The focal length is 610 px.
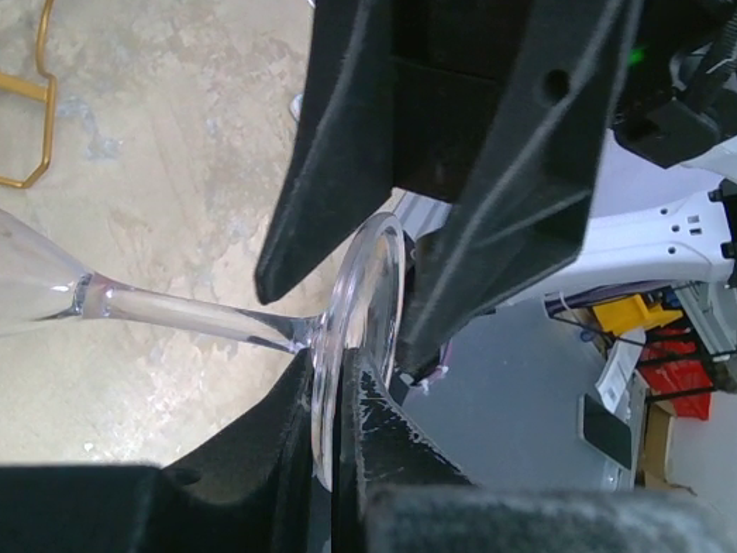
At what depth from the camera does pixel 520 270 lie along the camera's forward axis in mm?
182

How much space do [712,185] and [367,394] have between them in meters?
0.72

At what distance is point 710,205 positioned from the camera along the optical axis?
467mm

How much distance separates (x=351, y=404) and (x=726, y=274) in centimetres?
45.0

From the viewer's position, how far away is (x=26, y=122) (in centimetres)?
44.4

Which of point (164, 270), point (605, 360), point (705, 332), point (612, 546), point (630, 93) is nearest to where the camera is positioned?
point (612, 546)

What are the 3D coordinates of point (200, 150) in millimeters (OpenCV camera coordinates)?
(-153, -115, 547)

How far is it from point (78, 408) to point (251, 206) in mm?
236

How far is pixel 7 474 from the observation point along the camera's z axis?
33 mm

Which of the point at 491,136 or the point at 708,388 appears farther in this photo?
the point at 708,388

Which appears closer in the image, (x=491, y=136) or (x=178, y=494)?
(x=178, y=494)

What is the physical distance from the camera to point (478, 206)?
0.15 meters

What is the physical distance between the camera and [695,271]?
468 mm

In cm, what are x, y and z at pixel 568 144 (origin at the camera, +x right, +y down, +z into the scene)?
(5.5, -3.7, 16.6)

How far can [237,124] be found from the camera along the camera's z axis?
1.919 ft

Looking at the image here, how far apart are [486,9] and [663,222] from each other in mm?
375

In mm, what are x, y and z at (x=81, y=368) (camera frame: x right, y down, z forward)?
(-203, 65, 429)

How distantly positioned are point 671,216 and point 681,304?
94.2 centimetres

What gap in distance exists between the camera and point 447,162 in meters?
0.18

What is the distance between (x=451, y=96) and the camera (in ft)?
0.58

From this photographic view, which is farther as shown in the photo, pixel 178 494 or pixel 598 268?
pixel 598 268

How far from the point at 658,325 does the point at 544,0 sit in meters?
0.98

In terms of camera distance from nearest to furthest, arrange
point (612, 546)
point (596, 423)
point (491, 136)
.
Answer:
point (612, 546), point (491, 136), point (596, 423)
